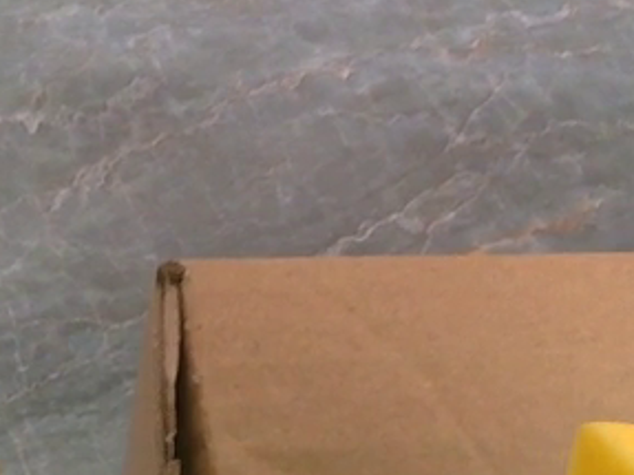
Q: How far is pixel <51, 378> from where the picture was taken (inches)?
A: 10.7 inches
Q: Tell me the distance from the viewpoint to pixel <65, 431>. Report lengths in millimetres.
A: 267 millimetres
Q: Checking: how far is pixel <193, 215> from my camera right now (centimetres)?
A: 30.8 centimetres
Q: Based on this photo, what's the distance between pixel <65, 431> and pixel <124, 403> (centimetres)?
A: 2.0 centimetres
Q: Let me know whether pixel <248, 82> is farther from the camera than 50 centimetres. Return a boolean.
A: false
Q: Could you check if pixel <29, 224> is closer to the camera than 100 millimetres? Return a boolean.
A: false
